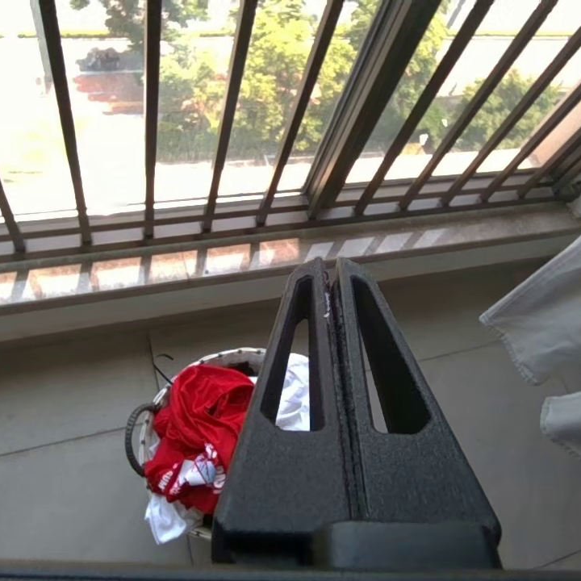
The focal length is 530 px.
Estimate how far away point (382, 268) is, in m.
1.49
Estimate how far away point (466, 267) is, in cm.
164.1
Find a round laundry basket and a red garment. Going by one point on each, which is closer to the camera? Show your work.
Round laundry basket: at (247, 357), depth ~ 110.2 cm
Red garment: at (197, 424), depth ~ 94.2 cm
Comparison: 94.2 < 110.2
Closer: red garment
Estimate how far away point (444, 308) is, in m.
1.66
